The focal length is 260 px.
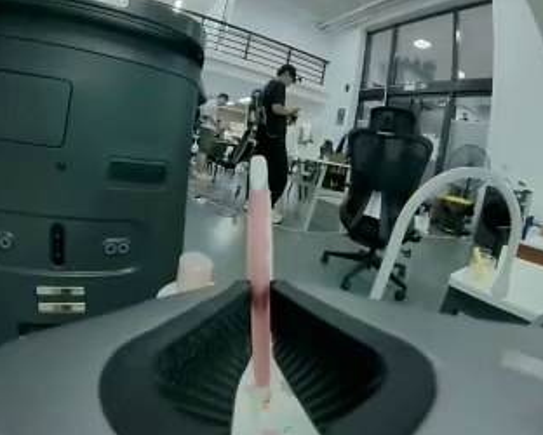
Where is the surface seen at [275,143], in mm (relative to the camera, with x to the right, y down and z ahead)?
(50, -809, 2808)

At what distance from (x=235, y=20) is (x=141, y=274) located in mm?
6477

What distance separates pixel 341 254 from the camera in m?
2.042

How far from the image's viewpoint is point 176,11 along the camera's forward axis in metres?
0.359

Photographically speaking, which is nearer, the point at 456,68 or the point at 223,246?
the point at 223,246

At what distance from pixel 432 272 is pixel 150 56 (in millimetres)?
2576

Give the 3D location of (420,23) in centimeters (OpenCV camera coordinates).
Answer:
(359.4, -433.8, 459.2)

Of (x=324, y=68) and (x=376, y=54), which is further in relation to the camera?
(x=324, y=68)

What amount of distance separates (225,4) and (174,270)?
21.417 ft

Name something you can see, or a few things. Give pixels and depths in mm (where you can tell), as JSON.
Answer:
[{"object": "dark bin", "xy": [70, 167], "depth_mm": 403}, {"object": "pink toothbrush", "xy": [258, 256]}]

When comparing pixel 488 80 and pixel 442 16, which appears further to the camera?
pixel 442 16

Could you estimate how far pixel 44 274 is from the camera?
1.413ft

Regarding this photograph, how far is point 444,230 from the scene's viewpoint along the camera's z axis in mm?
3798

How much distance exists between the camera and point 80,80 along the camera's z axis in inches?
14.20

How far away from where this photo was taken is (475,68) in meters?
3.831

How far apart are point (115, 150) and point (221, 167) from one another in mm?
4531

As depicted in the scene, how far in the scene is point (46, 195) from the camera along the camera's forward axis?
0.394 meters

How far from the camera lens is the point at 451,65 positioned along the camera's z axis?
4.212m
